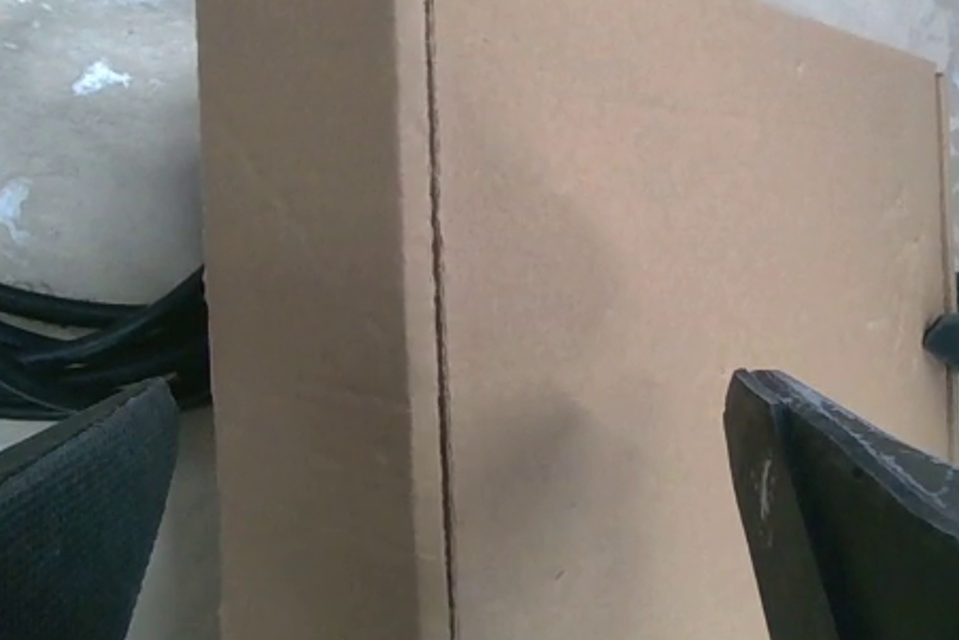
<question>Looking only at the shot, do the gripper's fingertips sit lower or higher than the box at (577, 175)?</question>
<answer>lower</answer>
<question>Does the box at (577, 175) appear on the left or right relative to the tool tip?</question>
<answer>right</answer>
